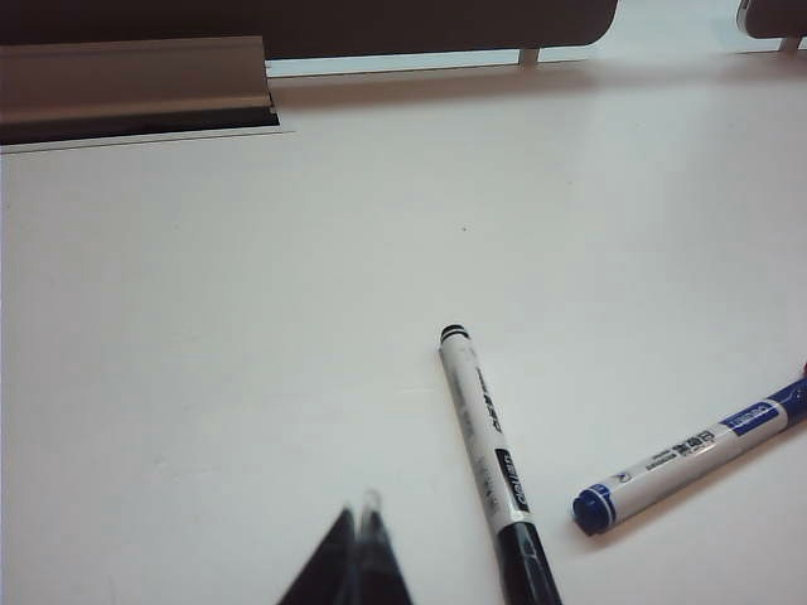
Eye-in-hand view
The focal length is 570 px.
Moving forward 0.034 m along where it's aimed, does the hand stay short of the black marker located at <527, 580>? Yes.
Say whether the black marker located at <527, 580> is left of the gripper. No.
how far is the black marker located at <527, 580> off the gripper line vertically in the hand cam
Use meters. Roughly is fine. Down 0.09 m.
